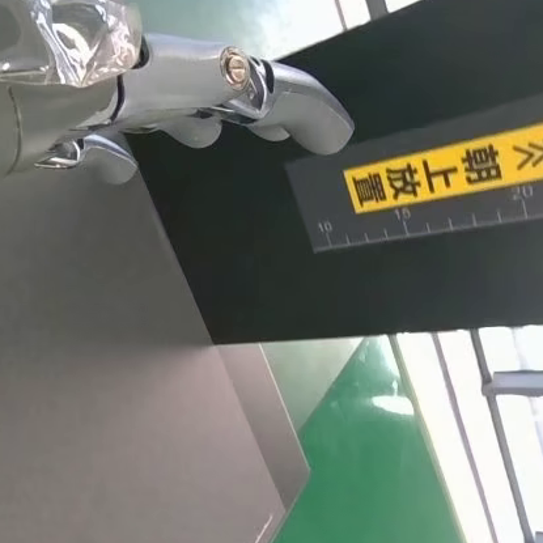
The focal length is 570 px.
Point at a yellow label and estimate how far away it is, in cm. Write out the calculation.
Pixel: (534, 153)
Opposite edges: (460, 143), (471, 193)
Apparent size = √((471 - 460)² + (193 - 143)²) = 51 px
True size ≈ 1.8 cm
Distance = focal length · true size / apparent size = 570 · 1.8 / 51 = 20.1 cm
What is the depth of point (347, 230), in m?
0.23
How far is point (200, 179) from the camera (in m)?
0.27
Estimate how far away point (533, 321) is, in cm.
20.9
